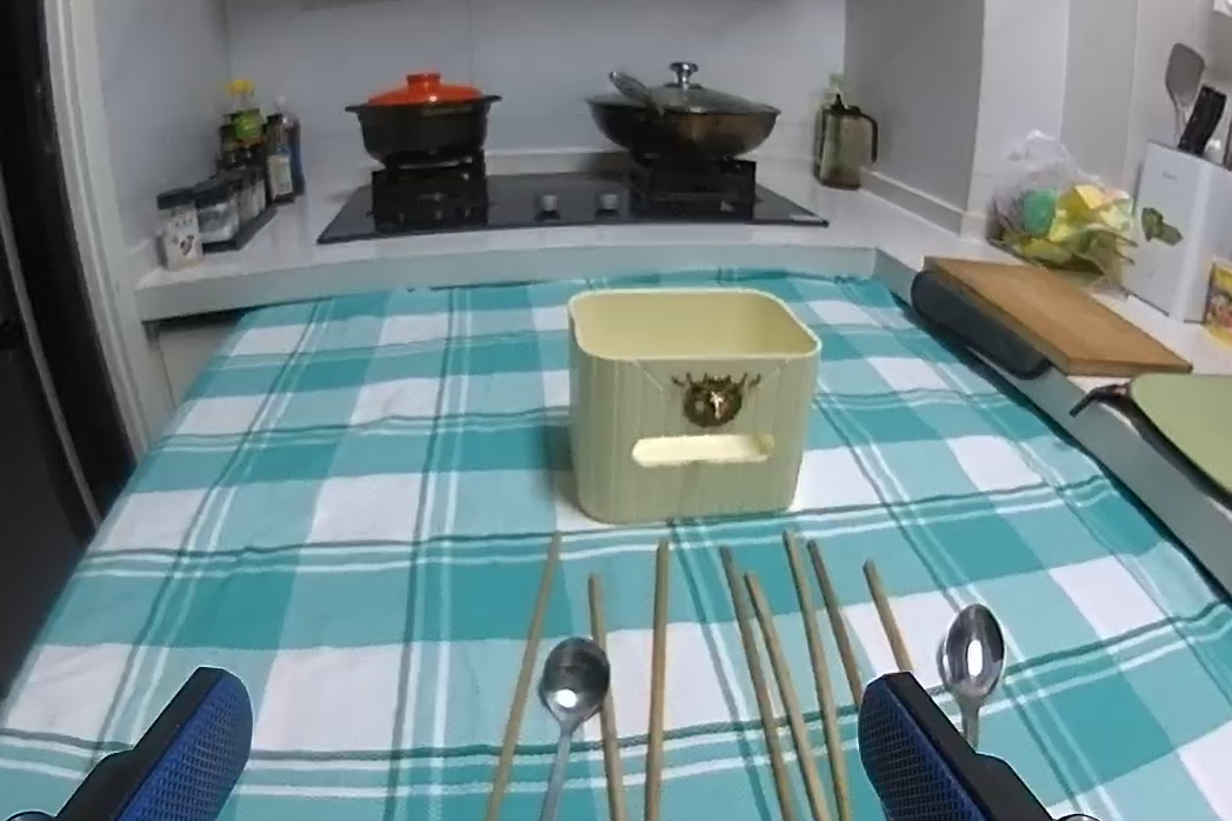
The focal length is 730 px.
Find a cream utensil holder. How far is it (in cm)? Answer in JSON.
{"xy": [690, 389], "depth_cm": 44.7}
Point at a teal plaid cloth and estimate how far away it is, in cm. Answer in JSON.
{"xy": [337, 527], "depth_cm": 50.1}
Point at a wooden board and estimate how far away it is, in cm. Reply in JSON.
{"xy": [1063, 320], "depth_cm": 64.0}
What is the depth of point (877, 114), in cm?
120.5
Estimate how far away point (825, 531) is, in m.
0.49
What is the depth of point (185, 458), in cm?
58.4
